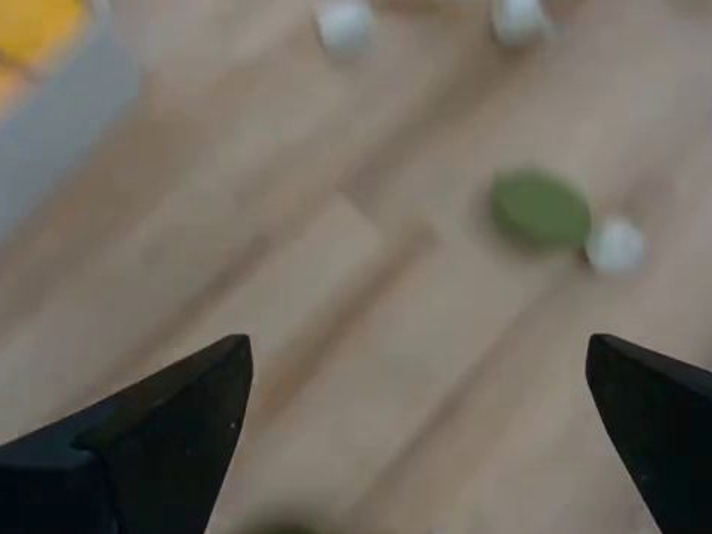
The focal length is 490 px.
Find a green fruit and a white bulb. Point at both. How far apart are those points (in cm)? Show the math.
Green fruit: pixel (543, 210), depth ~ 27.2 cm
White bulb: pixel (615, 242), depth ~ 29.5 cm
Gap in the image plane ~ 5.4 cm
Depth gap = 29.5 - 27.2 = 2.3 cm
Straight-line distance = sqrt(gap in the image plane**2 + depth gap**2) = sqrt(5.4**2 + 2.3**2) = 5.9 cm
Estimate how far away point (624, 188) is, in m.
0.322
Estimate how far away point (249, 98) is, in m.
0.298
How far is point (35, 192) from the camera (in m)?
0.266
